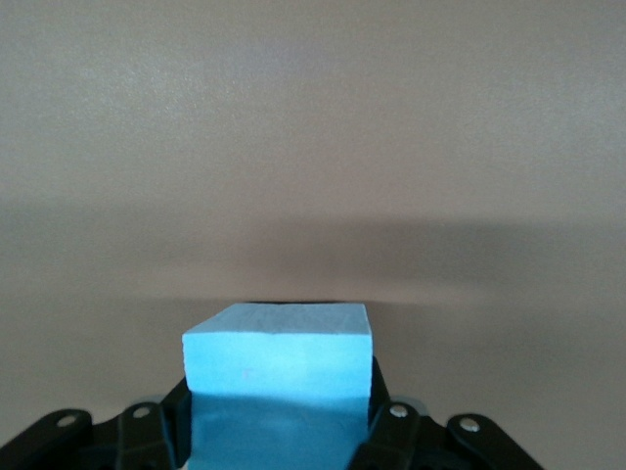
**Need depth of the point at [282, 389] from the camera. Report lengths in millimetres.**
approximately 121 millimetres

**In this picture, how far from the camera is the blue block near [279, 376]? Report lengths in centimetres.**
approximately 12.1 centimetres

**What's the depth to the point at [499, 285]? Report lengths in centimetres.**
approximately 18.2 centimetres

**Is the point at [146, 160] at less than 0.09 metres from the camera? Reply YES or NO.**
NO

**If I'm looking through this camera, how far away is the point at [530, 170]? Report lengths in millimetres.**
approximately 172 millimetres

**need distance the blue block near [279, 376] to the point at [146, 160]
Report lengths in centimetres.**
approximately 11.5 centimetres

